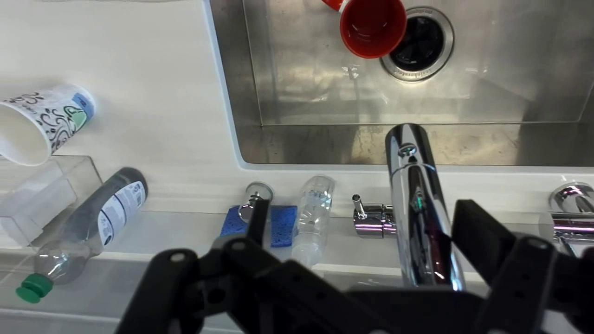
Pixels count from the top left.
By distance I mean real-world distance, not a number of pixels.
Measured point to point, pixel (101, 169) and pixel (103, 27) are 24.8 cm apart.
Pixel (371, 242) lies at roughly 50.8 cm from the camera.
The distance between the lens and pixel (103, 27) is 44.4 cm.
